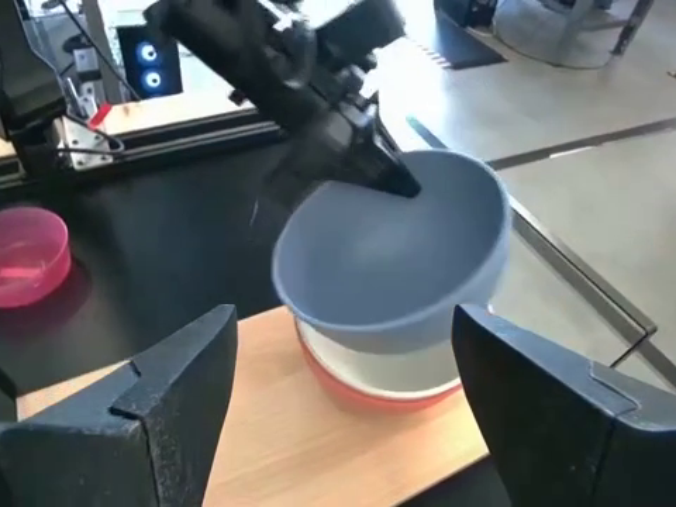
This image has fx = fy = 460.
[request] Could you estimate how far pixel (x=590, y=231) is from the camera in centimeters? Tell me briefly.
[reply] In camera coordinates, pixel (x=590, y=231) has a depth of 211.9 cm.
[request] Is pixel (x=135, y=64) more in the foreground than pixel (x=476, y=96)?
[reply] yes
[request] How far off is pixel (x=85, y=320) from whoever took this picture in centimeters? Tell me briefly.
[reply] Measured from the camera, pixel (x=85, y=320) is 46.6 cm away.
